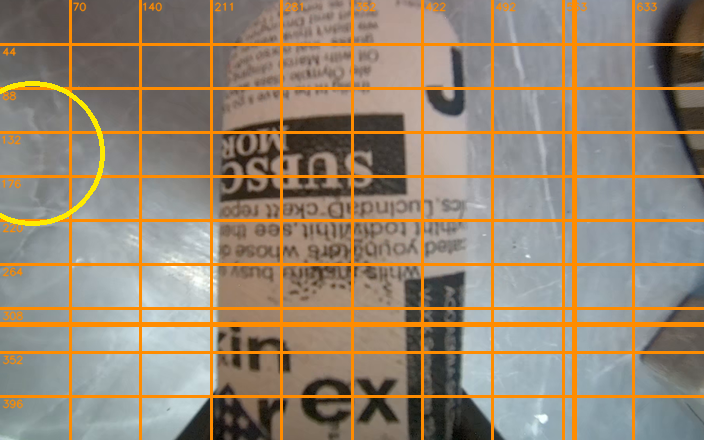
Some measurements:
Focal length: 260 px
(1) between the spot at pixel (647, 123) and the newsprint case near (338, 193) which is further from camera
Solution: the spot at pixel (647, 123)
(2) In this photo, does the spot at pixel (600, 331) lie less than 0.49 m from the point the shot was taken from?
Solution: yes
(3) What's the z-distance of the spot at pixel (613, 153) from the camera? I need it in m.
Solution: approximately 0.168 m
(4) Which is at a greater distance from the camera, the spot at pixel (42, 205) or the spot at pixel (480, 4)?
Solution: the spot at pixel (480, 4)
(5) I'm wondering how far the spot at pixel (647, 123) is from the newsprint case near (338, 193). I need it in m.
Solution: approximately 0.222 m
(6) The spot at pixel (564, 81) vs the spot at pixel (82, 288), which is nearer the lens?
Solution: the spot at pixel (82, 288)
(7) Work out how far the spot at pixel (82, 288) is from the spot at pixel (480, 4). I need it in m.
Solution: approximately 0.213 m
